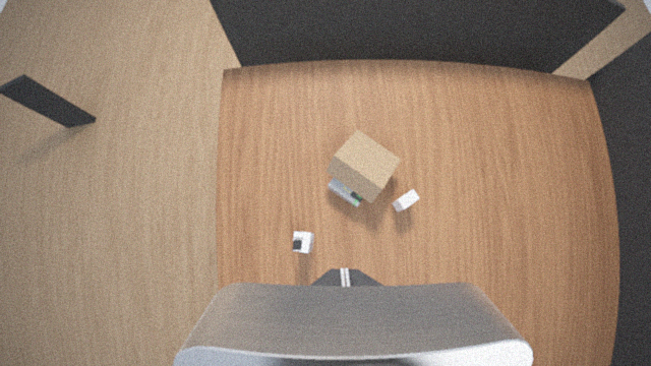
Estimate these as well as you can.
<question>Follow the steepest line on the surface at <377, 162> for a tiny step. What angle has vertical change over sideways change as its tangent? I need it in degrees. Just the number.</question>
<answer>31</answer>
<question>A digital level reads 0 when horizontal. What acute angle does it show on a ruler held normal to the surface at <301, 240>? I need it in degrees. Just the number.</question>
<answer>90</answer>
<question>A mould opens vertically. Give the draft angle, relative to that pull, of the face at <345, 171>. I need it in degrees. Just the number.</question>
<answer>31</answer>
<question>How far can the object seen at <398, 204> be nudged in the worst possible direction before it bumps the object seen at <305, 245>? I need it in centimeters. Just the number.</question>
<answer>16.4</answer>
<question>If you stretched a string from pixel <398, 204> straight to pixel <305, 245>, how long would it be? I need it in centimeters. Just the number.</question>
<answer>19.5</answer>
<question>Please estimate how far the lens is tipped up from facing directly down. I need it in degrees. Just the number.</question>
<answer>10</answer>
